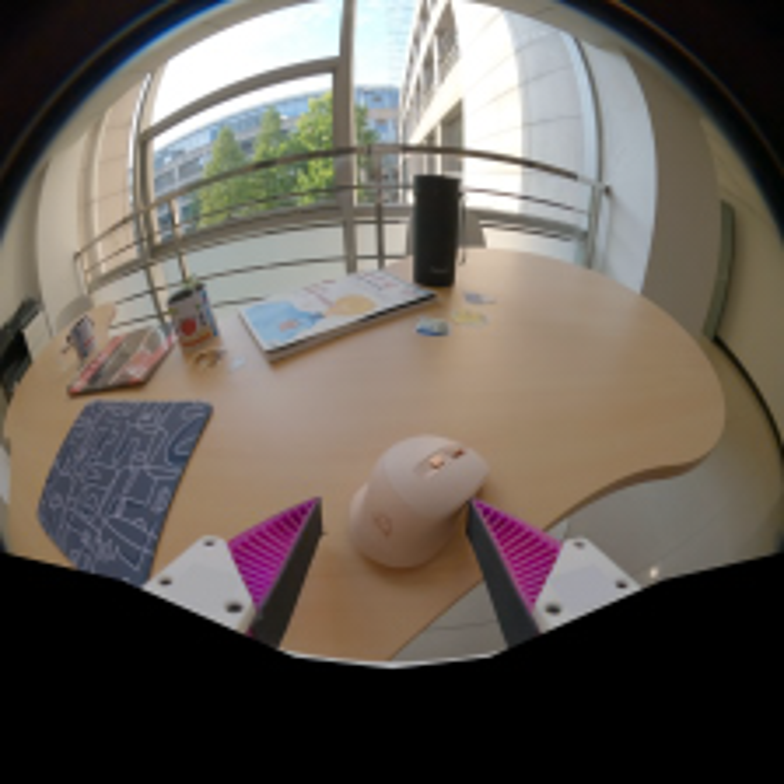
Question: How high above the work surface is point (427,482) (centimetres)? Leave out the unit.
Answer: 5.0

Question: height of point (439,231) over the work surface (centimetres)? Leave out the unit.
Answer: 10.7

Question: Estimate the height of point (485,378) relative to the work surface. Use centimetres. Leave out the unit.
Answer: 0.0

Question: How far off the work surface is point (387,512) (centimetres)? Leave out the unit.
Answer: 4.1

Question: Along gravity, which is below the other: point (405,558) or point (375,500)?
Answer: point (405,558)

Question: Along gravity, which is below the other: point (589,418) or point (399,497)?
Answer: point (589,418)

